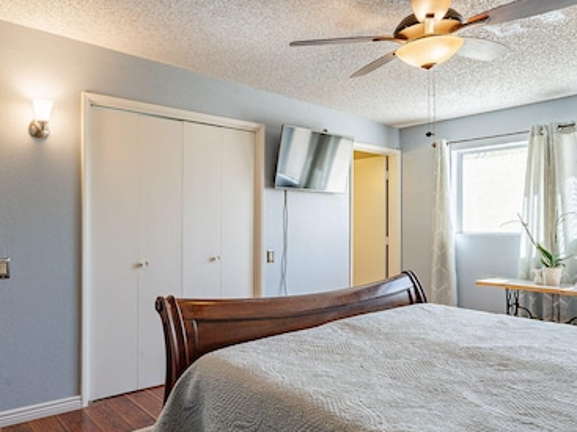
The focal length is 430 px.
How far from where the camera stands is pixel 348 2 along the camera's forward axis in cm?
238

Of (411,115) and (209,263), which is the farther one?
(411,115)

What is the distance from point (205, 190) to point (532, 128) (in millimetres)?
3166

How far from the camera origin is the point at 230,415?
4.59 ft

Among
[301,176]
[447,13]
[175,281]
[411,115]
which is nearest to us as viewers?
[447,13]

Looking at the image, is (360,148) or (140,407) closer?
(140,407)

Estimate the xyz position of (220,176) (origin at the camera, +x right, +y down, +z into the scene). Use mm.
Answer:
(-588, -328, 3525)

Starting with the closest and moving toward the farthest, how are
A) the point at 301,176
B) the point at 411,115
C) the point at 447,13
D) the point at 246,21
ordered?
the point at 447,13 → the point at 246,21 → the point at 301,176 → the point at 411,115

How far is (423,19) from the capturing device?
7.04 feet

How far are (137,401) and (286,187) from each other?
86.3 inches

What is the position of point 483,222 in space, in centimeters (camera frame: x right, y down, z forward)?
(201, 7, 500)

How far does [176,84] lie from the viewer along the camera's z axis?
3.20 meters

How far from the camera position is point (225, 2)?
2297 mm

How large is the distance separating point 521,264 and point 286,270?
2.25 metres

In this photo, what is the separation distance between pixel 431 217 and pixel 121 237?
11.6 feet

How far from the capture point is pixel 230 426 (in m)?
1.39

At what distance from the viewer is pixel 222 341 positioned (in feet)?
5.92

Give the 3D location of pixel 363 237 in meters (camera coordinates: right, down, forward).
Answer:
(0.90, 0.29, 5.71)

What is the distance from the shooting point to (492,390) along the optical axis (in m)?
1.47

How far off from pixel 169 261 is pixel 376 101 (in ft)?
8.27

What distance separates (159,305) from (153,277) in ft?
4.78

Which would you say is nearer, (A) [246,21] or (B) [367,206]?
(A) [246,21]

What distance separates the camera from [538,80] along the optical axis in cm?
390
